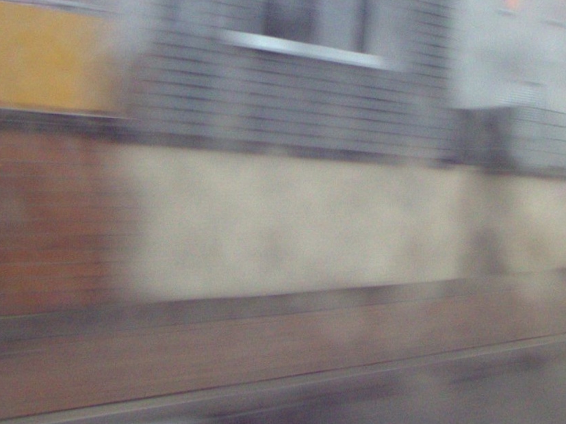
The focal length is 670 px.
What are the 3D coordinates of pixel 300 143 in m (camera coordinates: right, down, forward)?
(0.20, -0.72, 7.27)

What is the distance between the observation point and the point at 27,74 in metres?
6.15

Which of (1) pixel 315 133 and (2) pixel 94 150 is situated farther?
(1) pixel 315 133

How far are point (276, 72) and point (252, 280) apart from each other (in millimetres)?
2117

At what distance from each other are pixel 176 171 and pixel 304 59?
6.11 feet

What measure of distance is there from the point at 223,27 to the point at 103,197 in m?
2.07

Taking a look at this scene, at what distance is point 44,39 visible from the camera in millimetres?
6196

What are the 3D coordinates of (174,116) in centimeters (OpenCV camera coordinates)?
(-107, -92, 674)

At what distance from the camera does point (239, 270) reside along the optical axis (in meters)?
7.05

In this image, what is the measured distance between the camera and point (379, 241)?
7.80 m

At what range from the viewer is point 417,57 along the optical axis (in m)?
7.94

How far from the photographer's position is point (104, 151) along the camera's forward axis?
6.32 meters

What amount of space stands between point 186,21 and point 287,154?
66.2 inches

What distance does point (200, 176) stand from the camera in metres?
6.81

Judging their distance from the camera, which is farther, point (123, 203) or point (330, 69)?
point (330, 69)

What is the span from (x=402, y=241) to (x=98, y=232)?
351 centimetres

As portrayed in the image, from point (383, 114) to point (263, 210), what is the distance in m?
1.89

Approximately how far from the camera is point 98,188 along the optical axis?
6.32 metres

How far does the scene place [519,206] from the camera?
896cm

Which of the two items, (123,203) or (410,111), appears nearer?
(123,203)

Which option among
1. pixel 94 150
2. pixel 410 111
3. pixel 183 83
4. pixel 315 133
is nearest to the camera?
pixel 94 150

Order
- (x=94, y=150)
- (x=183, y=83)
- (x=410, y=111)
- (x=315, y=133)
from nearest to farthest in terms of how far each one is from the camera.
(x=94, y=150), (x=183, y=83), (x=315, y=133), (x=410, y=111)

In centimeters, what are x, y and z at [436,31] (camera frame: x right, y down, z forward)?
(189, -213, 807)
